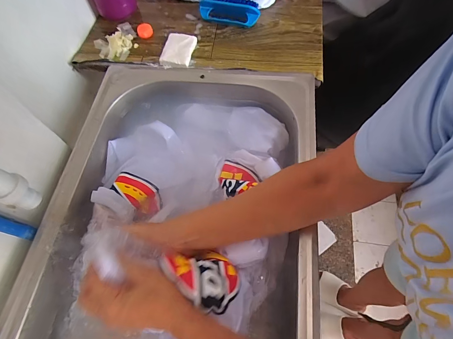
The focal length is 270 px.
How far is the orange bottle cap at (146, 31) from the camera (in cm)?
58.7
